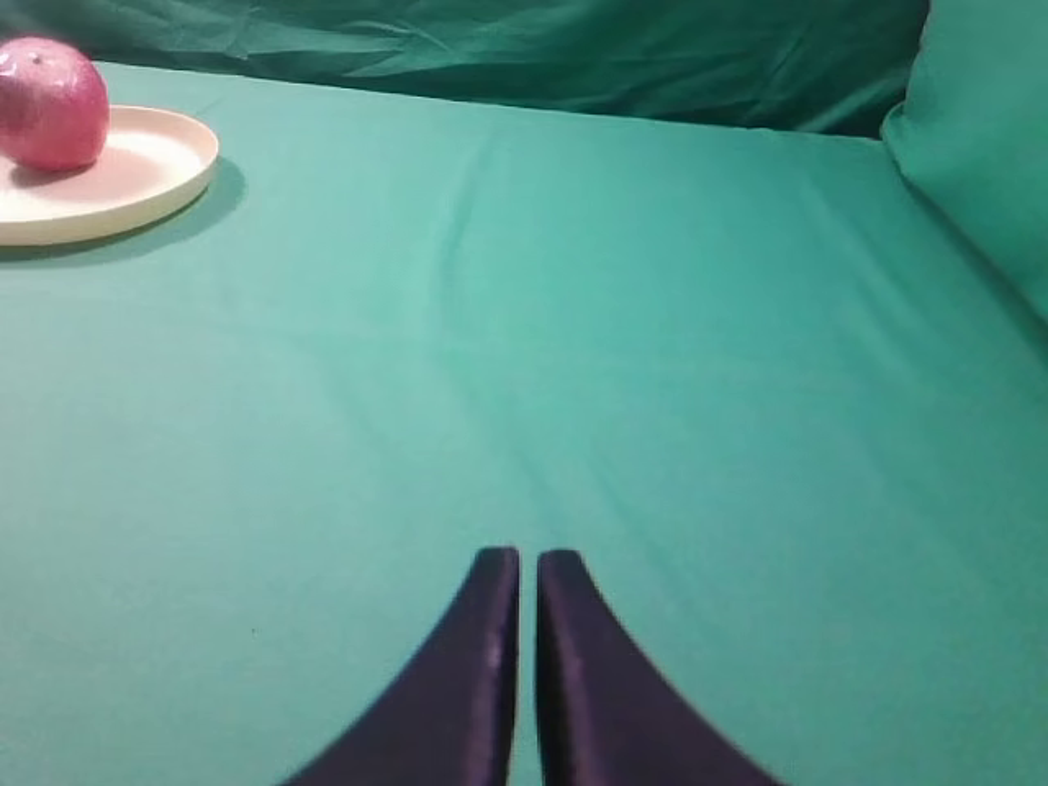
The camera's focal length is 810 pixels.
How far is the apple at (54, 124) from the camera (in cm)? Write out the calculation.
True span ≈ 8.1 cm
Opposite edges: (54, 40), (54, 172)
Span in the image = 172 − 40 = 132 px
Distance from the camera = focal length × true span ÷ span in the image = 810 × 8.1 ÷ 132 = 49.7 cm
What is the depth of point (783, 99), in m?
0.690
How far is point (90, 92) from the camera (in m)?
0.511
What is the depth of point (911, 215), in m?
0.544
